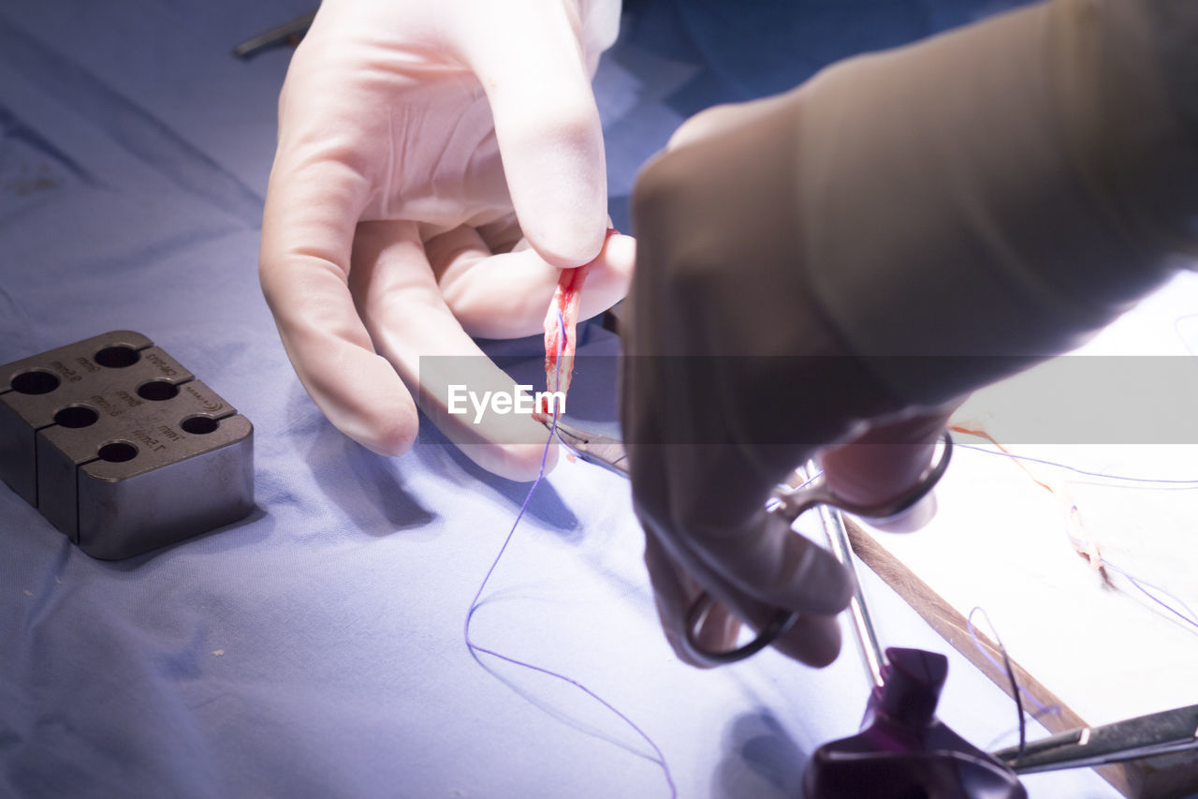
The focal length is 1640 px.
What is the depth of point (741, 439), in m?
0.42
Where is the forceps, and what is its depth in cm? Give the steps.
Pixel: (779, 505)
Endpoints: (542, 422), (927, 495)
Size in pixels = √((927 - 542)² + (495 - 422)²) = 392 px
Real size ≈ 11.5 cm
Depth = focal length · real size / size in pixels = 1640 · 11.5 / 392 = 48.1 cm
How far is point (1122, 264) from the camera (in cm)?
37.5
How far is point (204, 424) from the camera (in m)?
0.62
